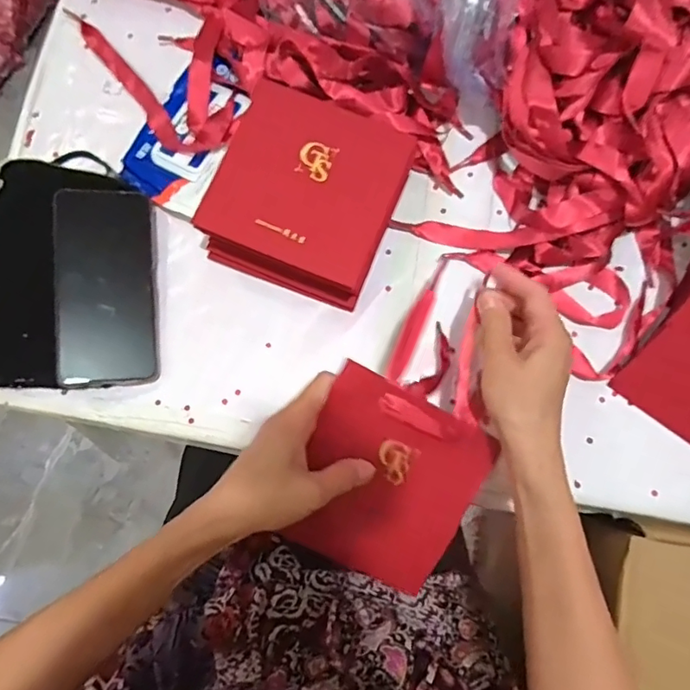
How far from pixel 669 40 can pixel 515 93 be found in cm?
12.0

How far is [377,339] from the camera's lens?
45.4 cm

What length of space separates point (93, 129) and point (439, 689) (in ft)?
1.872

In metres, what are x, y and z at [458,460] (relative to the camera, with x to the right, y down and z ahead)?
(0.085, 0.086, 0.391)

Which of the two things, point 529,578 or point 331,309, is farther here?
point 331,309

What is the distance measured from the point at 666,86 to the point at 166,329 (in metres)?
0.464

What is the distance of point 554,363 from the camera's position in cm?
35.6

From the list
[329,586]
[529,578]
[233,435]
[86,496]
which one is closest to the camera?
[529,578]

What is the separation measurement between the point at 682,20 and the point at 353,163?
29.6cm

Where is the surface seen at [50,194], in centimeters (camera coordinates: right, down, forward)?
(-24.1, -12.4, 42.8)

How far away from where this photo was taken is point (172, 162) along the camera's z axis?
1.551 ft

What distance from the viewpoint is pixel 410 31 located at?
17.71 inches

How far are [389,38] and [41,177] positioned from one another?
31.9cm

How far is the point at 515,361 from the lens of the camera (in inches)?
14.09

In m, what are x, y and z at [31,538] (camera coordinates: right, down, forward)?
(-0.724, 0.446, 1.207)

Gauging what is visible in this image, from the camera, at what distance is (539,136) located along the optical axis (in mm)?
432

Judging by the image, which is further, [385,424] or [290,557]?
[290,557]

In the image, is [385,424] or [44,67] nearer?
[385,424]

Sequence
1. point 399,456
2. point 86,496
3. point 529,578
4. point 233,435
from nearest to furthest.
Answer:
point 529,578 → point 399,456 → point 233,435 → point 86,496

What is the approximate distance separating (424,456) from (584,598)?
133 millimetres

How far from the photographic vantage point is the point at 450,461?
390 mm

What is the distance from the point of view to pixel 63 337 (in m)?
0.432

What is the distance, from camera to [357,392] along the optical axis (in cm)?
37.5
